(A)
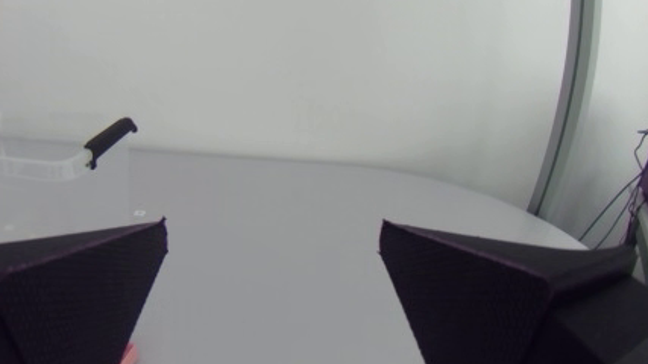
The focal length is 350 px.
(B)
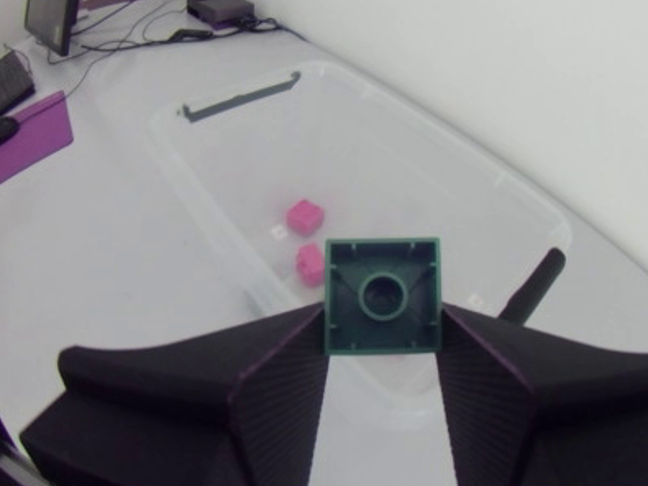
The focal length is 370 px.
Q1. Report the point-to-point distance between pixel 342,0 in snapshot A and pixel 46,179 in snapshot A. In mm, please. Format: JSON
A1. {"estimate_mm": 619}

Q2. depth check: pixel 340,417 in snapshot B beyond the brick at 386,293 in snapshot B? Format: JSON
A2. {"estimate": true}

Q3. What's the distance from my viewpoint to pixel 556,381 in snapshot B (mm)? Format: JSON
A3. {"estimate_mm": 40}

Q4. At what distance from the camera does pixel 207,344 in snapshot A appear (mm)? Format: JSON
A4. {"estimate_mm": 310}

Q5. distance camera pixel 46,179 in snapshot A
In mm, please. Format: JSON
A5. {"estimate_mm": 236}

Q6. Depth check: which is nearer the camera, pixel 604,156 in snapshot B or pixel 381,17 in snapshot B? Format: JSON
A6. {"estimate": "pixel 604,156 in snapshot B"}

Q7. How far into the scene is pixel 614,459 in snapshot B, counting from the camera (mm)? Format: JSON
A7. {"estimate_mm": 29}

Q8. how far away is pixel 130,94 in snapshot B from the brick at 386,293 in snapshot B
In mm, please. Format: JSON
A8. {"estimate_mm": 706}

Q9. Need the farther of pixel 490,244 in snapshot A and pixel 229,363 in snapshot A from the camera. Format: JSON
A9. {"estimate": "pixel 229,363 in snapshot A"}

